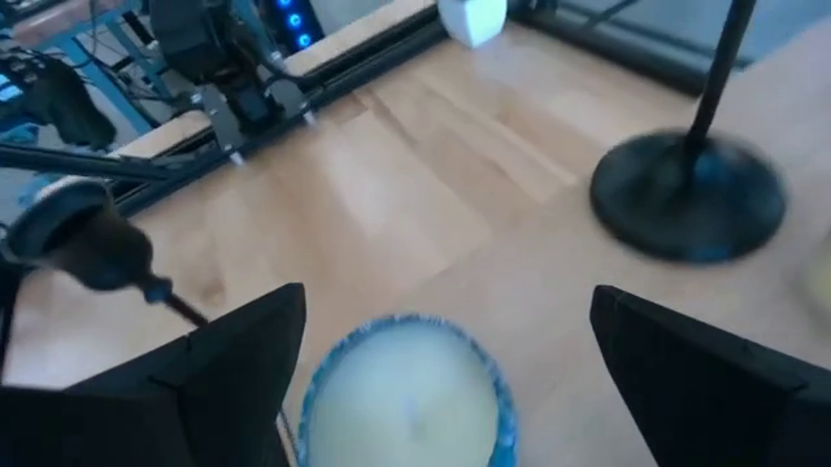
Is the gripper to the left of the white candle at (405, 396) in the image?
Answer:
no
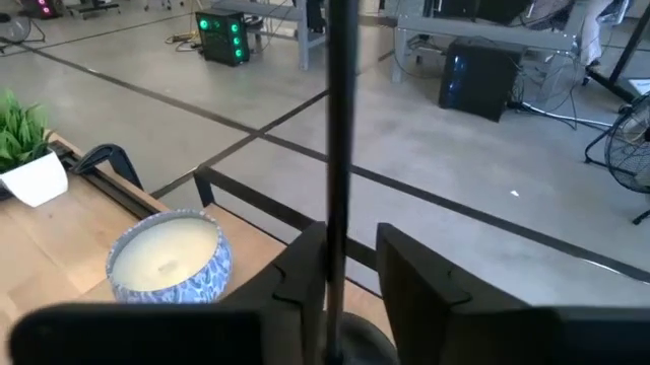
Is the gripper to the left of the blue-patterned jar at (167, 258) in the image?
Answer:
no
